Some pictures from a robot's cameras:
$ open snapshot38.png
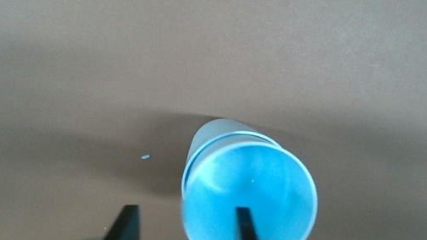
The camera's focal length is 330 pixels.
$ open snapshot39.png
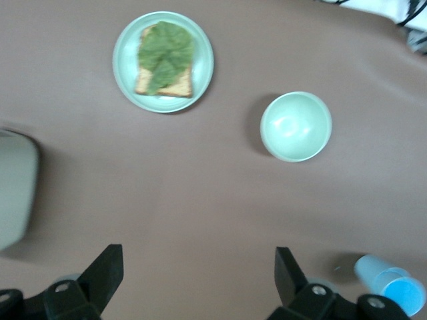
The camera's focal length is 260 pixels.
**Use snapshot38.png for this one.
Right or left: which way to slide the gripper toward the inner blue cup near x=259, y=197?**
right

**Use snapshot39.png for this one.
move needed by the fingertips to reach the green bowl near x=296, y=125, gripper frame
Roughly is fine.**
right 7 inches; up 4 inches; forward 15 inches

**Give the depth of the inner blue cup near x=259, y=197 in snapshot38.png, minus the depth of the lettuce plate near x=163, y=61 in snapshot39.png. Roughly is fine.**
-9 inches

